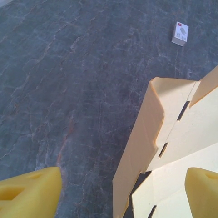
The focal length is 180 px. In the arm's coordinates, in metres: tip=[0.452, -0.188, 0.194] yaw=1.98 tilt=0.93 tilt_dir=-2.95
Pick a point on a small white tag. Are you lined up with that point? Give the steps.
Small white tag: at (180, 33)
Where the gripper would land if it went straight down: (90, 187)
Error right in the image: about 0.179 m
Error up in the image: about 0.321 m
Image right, in the arm's axes = (cos(yaw), sin(yaw)) = (cos(1.98), sin(1.98)) = (-0.398, 0.917)
Image up, in the arm's axes = (-sin(yaw), cos(yaw)) = (-0.917, -0.398)
Move = error right * image right + error up * image up = 0.179 * (-0.398, 0.917) + 0.321 * (-0.917, -0.398) = (-0.366, 0.036) m
New position = tip + move = (0.452, -0.188) + (-0.366, 0.036) = (0.086, -0.152) m
Distance to move = sqrt((-0.366)^2 + 0.036^2) = 0.368 m
Lined up (within 0.02 m)? 0.368 >= 0.02, so no
